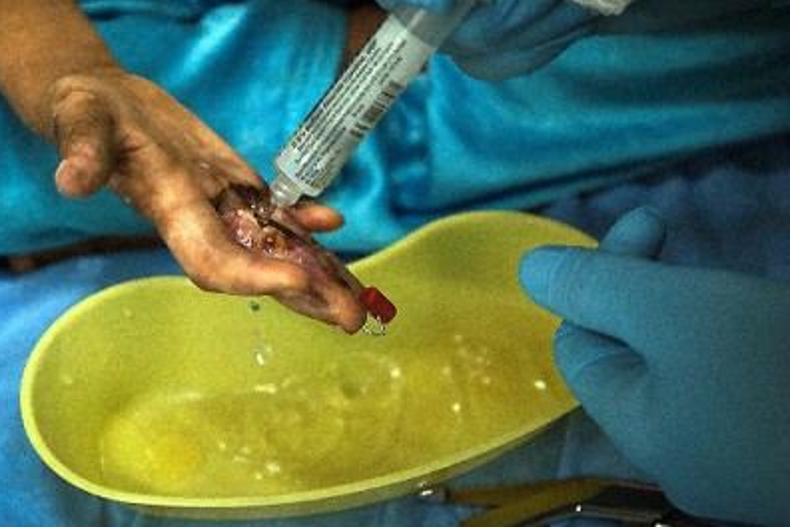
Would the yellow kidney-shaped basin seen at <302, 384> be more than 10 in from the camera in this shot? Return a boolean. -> True
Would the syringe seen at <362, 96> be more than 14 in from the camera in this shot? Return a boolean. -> True
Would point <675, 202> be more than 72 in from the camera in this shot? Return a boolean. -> False
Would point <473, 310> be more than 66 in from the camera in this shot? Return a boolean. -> False
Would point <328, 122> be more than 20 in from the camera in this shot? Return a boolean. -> True
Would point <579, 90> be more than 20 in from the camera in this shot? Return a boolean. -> True
